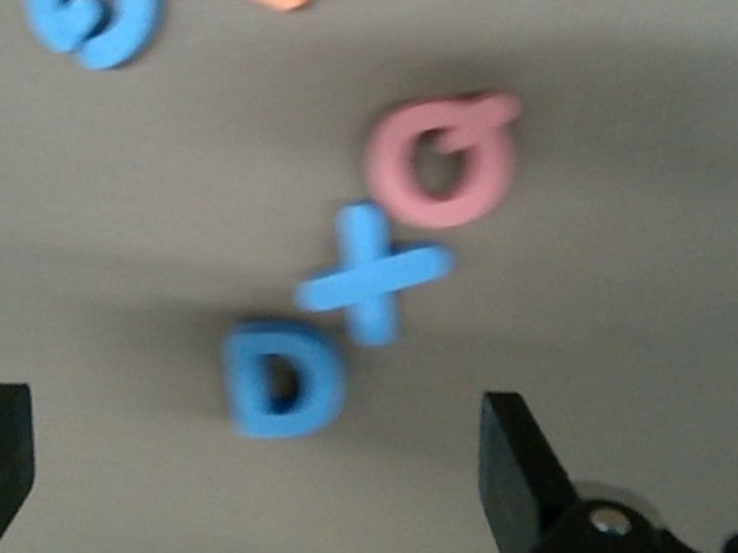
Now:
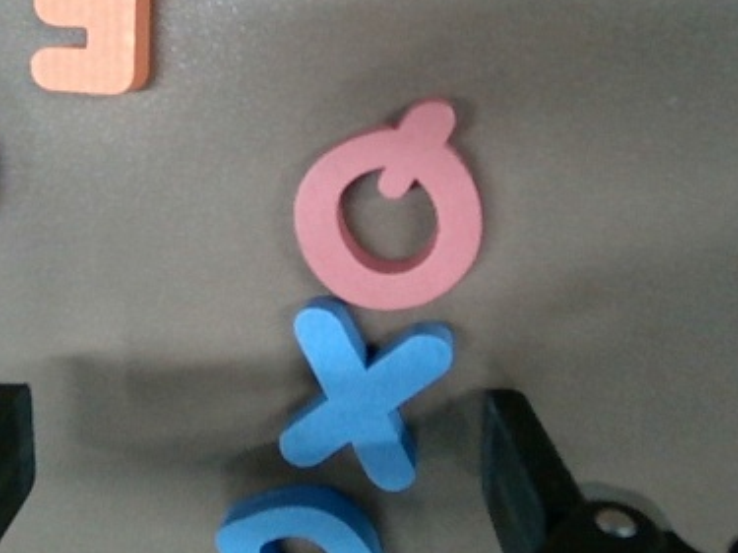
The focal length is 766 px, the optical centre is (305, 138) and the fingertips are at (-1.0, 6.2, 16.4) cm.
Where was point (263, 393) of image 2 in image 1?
[296, 252]
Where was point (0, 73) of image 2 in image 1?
out of view
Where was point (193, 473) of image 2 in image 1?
[224, 292]
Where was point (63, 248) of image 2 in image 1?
[191, 103]
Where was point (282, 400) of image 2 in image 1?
[308, 261]
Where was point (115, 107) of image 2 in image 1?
[271, 15]
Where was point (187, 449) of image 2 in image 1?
[227, 275]
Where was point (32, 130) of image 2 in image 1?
[202, 8]
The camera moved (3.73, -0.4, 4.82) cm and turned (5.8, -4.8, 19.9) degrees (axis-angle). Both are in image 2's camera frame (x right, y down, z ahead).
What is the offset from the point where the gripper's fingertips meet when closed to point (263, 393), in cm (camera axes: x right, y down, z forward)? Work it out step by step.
Match in image 1: (296, 252)
Lens distortion: small
Corrected for the turn = (296, 252) rotated by (-5.8, 4.8, -19.9) degrees = (413, 317)
Parallax in x = 413 - 263 = 150 px
Pixels from centre = 413 - 305 = 108 px
Depth = (focal length * move right - pixels from centre * move ahead) / parallax = (766 * 3.73 - 108 * 4.82) / 150 = (2857.18 - 520.56) / 150 = 2336.62 / 150 = 15.6 cm
Right of the camera = (x - centre x) * depth / focal length = (263 - 305) * 15.6 / 766 = -0.9 cm
Down from the camera = (y - centre y) * depth / focal length = (393 - 138) * 15.6 / 766 = 5.2 cm
Offset = (right, down, depth) - fingertips = (-0.9, 5.2, 15.6) - (-1.0, 6.2, 16.4) = (0.1, -1.0, -0.8) cm
Between the fingers? maybe
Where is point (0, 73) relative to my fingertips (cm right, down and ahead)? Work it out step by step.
Match in image 1: out of view, so can't triangulate
Depth ≈ 15.1 cm
Right of the camera = (x - centre x) * depth / focal length = (0 - 305) * 15.1 / 766 = -6.0 cm
Down from the camera = (y - centre y) * depth / focal length = (73 - 138) * 15.1 / 766 = -1.3 cm
Offset = (right, down, depth) - fingertips = (-6.0, -1.3, 15.1) - (-1.0, 6.2, 16.4) = (-5.0, -7.5, -1.3) cm
Between the fingers? no
